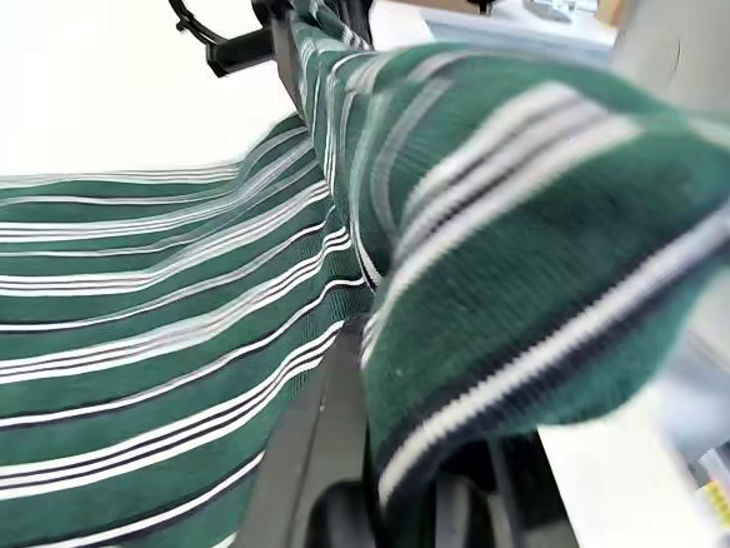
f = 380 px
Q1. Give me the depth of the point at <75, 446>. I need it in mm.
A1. 137 mm from the camera.

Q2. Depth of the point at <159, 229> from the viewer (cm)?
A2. Roughly 21.5 cm from the viewpoint.

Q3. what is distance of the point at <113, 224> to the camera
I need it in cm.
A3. It's 21.7 cm away.

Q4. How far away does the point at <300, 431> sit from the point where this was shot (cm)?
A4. It's 5.9 cm away.

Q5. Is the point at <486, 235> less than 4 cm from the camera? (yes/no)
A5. No

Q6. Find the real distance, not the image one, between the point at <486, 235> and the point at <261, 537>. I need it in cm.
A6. Somewhere around 5.0 cm.

